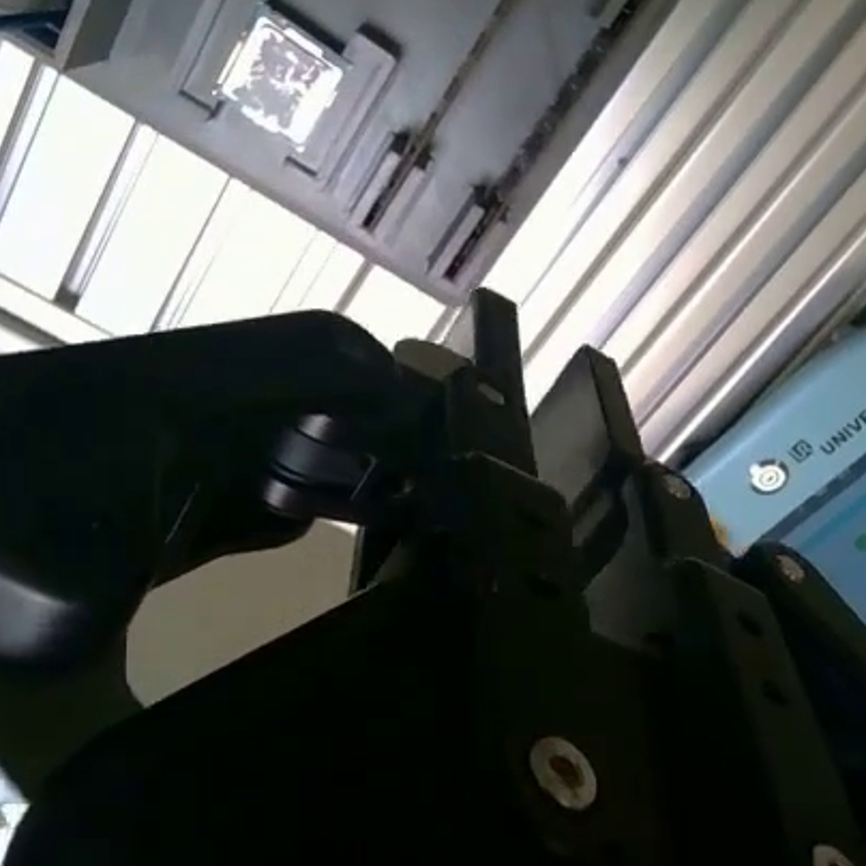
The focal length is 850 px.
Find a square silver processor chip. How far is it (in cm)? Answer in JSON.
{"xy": [281, 76], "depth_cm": 29.8}
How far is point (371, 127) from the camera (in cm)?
31.4
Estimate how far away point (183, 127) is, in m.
0.315
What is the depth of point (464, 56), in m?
0.305
